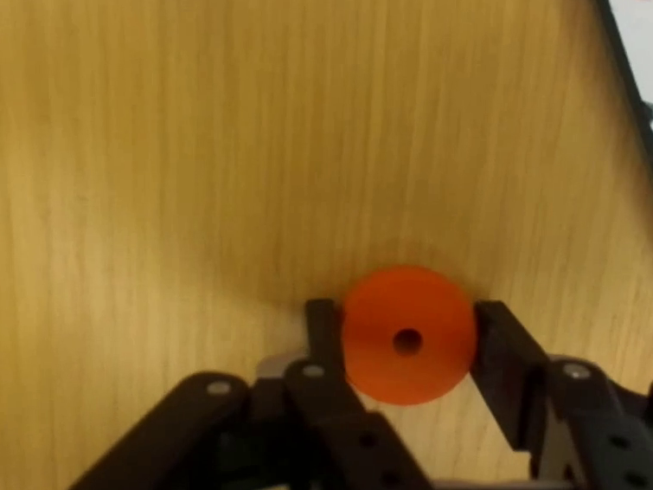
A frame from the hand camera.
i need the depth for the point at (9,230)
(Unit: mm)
155
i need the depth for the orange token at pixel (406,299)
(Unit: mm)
159
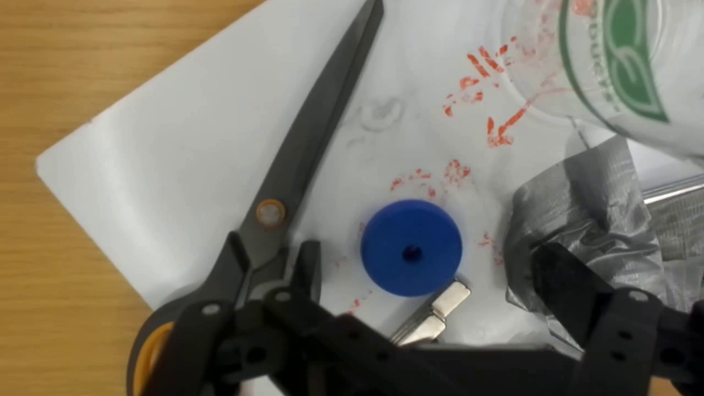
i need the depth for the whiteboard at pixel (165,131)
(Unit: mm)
144
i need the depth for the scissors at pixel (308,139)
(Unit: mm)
142
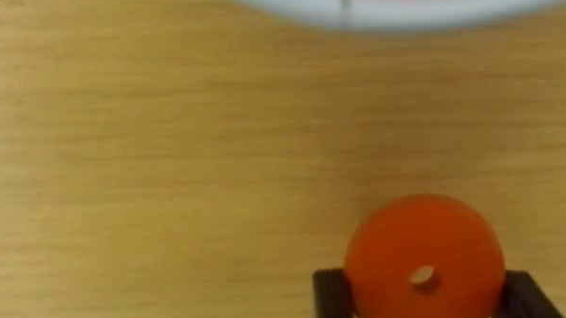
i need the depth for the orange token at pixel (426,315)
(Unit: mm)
156
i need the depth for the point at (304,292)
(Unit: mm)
191
